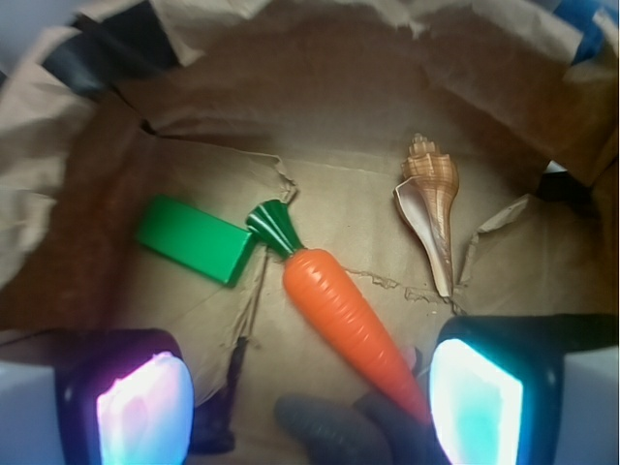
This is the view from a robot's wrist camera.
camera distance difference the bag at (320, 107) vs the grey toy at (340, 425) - 5.6 centimetres
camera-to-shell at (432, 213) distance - 16.3 centimetres
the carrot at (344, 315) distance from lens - 14.6 centimetres
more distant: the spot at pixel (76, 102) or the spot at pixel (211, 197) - the spot at pixel (211, 197)
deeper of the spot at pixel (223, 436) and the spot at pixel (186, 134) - the spot at pixel (186, 134)
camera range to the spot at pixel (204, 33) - 10.4 centimetres
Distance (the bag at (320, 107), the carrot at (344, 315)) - 11.4 centimetres
